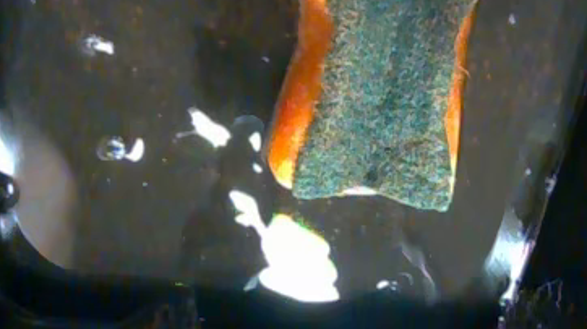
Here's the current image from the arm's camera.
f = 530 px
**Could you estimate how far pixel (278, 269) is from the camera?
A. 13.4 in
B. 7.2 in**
B.

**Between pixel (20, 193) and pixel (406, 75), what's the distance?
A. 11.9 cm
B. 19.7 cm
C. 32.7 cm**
A.

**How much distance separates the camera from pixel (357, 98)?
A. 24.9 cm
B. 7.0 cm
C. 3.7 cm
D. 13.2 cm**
D.

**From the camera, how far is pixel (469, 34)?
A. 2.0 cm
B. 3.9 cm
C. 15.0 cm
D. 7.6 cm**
C.

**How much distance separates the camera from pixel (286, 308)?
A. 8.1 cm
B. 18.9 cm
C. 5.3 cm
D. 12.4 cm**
B.

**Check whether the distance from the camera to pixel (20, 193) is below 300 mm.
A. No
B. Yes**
B.

